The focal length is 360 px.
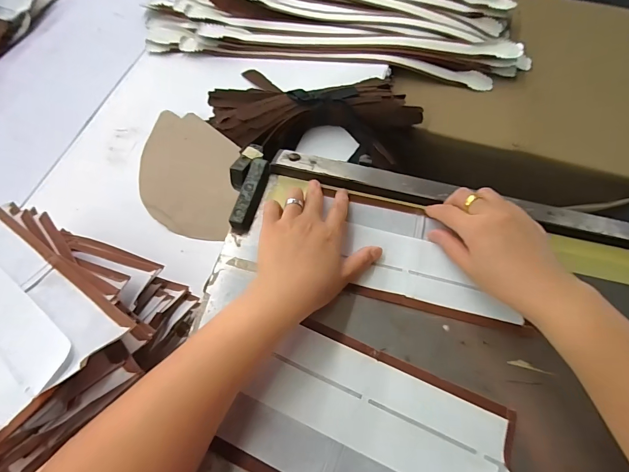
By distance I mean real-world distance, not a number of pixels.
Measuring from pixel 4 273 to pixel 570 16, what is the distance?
0.983 metres

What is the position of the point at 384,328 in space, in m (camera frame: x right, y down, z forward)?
(0.063, 0.083, 0.324)

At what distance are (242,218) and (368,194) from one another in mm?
135

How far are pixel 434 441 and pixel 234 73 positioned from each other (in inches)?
24.42

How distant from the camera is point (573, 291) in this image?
0.879 ft

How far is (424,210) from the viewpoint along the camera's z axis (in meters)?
0.371

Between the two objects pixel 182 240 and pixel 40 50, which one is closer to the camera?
pixel 182 240

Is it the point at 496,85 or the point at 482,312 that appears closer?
the point at 482,312

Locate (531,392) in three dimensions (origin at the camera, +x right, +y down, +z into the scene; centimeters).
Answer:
(20.5, 14.8, 34.4)

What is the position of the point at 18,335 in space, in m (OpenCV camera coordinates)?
(-0.231, 0.077, 0.276)

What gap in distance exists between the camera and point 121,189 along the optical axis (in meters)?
0.532

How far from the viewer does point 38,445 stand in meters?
0.252

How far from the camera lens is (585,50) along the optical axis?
64.9 centimetres

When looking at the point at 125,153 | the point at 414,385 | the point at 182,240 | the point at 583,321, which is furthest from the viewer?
the point at 125,153

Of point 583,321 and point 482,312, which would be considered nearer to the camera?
point 583,321

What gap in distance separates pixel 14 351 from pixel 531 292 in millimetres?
395

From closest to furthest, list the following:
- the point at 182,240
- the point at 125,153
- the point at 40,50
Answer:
the point at 182,240
the point at 125,153
the point at 40,50

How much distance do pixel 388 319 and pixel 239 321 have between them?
0.140m

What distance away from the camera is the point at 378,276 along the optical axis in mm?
342

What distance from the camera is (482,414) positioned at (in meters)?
0.292

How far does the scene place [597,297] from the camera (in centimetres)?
26.6

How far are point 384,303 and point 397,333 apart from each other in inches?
1.13

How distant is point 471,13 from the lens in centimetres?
69.6
